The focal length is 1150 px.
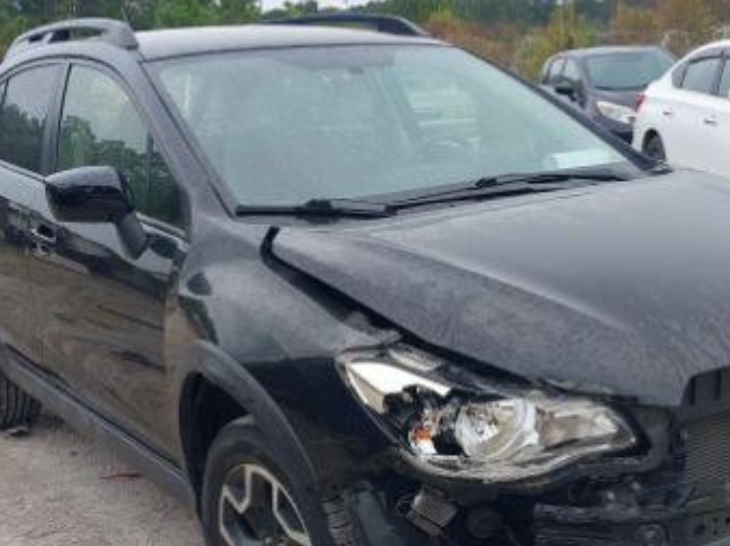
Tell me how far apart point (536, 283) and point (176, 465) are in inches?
59.5

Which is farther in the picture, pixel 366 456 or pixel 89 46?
pixel 89 46

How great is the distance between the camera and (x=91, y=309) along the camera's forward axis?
403 centimetres

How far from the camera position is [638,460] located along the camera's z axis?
7.81 ft

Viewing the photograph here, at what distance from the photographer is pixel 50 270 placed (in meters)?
4.33

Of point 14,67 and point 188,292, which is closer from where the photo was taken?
point 188,292

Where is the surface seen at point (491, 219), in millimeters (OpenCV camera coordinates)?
(351, -149, 3207)

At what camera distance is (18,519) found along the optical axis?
4715mm

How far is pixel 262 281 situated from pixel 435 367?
2.26 ft

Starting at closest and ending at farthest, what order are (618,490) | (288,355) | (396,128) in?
(618,490) < (288,355) < (396,128)

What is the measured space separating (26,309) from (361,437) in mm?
2455

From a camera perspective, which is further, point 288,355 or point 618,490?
point 288,355

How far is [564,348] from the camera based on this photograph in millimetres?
2490

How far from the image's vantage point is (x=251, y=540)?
3.27 meters

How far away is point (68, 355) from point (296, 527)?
1.67 meters

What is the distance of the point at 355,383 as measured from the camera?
8.67 feet

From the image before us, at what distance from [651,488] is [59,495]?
10.5ft

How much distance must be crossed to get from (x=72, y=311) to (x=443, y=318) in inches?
78.9

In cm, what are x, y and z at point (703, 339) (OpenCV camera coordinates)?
(74, 15, 250)

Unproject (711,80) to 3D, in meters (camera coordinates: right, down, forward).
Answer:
(3.05, -1.68, 10.18)

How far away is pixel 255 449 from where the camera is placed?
3.05 m

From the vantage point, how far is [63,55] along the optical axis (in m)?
4.58

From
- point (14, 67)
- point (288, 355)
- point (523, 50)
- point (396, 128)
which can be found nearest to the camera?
point (288, 355)
